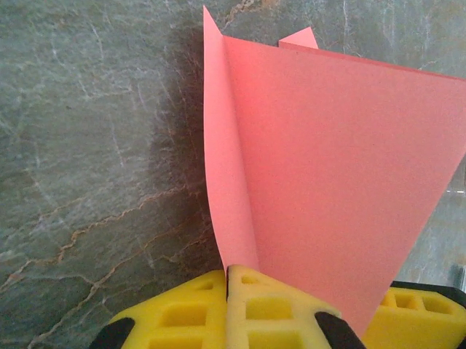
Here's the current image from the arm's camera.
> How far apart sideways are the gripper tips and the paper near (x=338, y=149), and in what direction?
4 centimeters to the right.
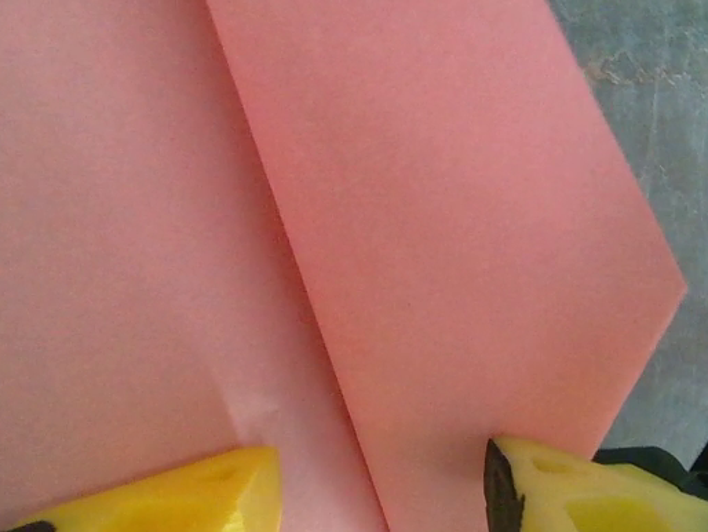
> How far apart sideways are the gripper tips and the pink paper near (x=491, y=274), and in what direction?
2 centimeters to the right.
